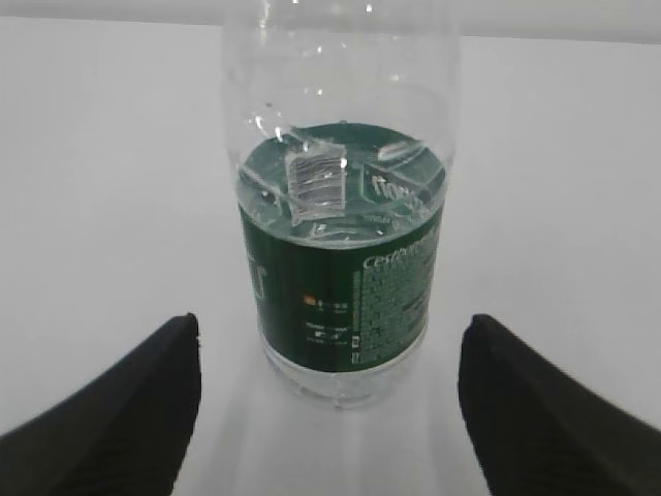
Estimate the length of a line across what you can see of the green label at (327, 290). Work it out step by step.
Real span ≈ 5.3 cm
Endpoints: (254, 291), (430, 290)
Apparent span = √((430 − 254)² + (291 − 290)²) = 176 px
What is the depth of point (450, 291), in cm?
21.4
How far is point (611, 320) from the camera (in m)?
0.202
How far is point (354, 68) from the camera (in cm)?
36.8
